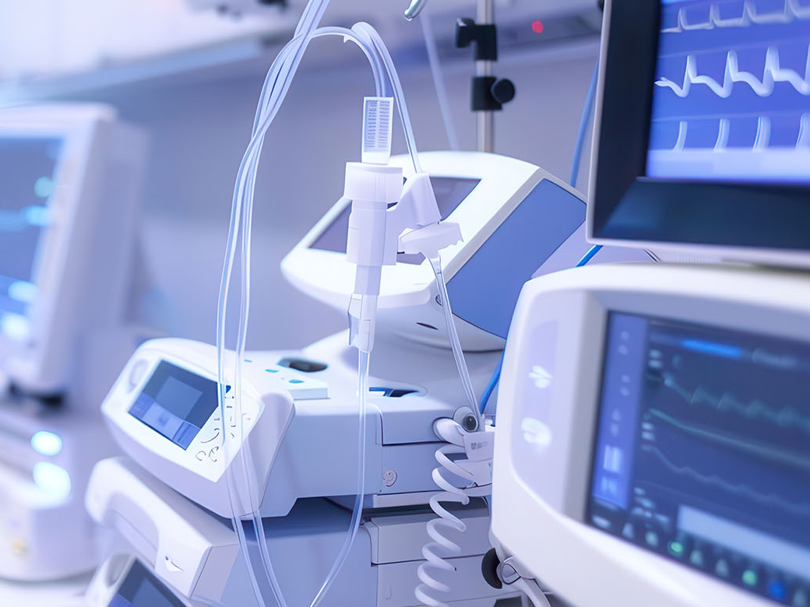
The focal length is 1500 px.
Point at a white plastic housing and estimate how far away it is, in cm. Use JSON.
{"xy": [301, 426], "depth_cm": 105.9}
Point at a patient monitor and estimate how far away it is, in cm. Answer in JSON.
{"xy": [34, 328], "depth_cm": 165.9}
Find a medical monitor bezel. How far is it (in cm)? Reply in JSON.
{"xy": [49, 254], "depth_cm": 166.0}
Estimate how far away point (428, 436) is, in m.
1.093
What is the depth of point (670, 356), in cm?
83.7
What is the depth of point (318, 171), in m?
1.693
